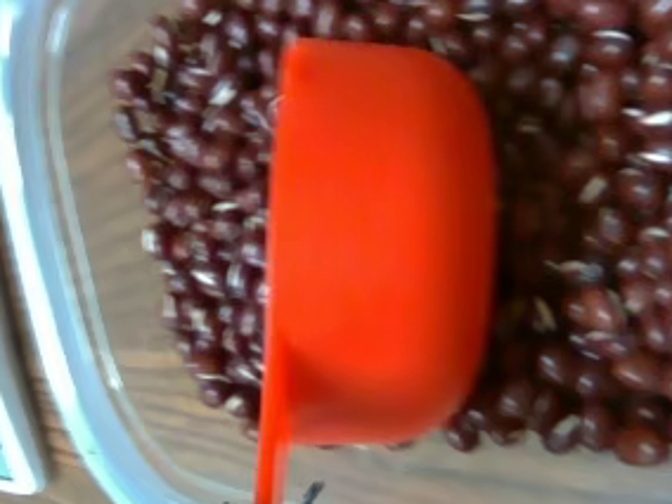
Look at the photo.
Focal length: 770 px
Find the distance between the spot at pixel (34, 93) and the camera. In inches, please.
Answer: Around 11.4 in
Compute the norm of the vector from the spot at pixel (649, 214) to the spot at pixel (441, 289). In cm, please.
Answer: Around 3.0 cm
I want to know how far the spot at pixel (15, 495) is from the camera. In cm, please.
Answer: Around 37.2 cm
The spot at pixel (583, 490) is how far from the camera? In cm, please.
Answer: Around 16.1 cm
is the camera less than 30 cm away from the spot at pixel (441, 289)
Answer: Yes
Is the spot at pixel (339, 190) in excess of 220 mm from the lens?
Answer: No
